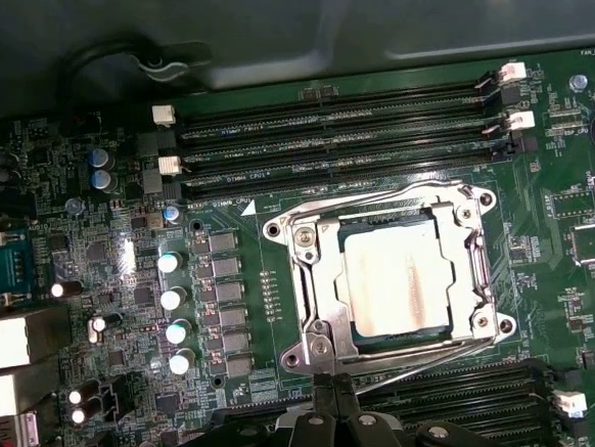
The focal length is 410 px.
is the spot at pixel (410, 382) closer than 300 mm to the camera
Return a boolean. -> true
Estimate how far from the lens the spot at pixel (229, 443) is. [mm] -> Looks like 98 mm.
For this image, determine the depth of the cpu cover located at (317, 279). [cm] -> 16.8 cm or so.
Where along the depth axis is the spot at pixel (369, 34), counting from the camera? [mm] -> It's about 152 mm away.
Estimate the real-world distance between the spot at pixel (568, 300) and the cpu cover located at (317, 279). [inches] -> About 4.5 in.
